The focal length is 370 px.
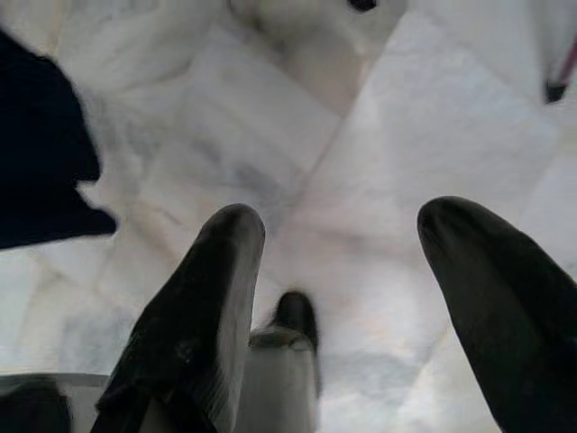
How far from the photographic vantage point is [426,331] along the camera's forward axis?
23.21 inches

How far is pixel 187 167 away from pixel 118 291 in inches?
9.92

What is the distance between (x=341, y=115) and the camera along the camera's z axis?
583mm

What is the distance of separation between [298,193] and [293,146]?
0.077 meters

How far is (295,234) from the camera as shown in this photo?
601 mm

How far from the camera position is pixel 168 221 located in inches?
24.47

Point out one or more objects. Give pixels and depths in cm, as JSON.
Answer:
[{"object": "pale marble floor", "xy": [406, 135], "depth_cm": 57.7}]

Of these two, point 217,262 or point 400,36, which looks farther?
point 400,36

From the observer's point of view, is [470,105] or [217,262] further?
[470,105]

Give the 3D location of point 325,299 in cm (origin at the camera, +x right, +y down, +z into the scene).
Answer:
(6.5, 14.5, 60.2)

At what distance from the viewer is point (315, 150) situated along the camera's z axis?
0.590 m

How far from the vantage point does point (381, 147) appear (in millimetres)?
581

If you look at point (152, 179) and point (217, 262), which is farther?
point (152, 179)

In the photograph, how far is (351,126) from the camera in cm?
58.3

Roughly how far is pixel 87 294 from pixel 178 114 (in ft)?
1.166

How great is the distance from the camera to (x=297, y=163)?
594 mm

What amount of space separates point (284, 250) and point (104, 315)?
343 millimetres

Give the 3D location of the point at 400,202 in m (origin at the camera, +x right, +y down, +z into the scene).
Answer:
(0.184, -0.016, 0.585)
